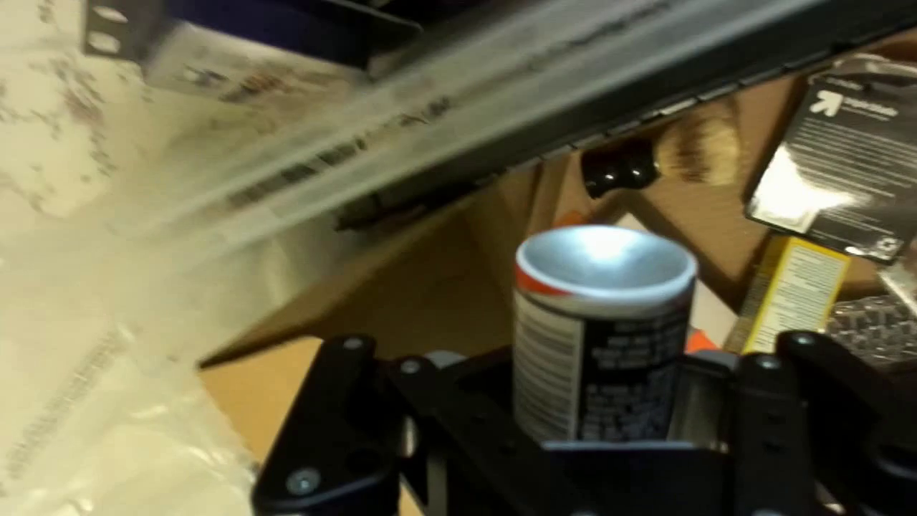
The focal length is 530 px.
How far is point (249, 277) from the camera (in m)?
0.369
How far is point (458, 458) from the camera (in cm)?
9.0
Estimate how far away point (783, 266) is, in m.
0.350
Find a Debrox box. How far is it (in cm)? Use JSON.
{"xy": [797, 280], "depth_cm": 34.8}
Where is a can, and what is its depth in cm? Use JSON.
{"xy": [587, 400], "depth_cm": 10.5}
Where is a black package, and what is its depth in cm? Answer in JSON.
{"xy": [835, 192], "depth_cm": 33.6}
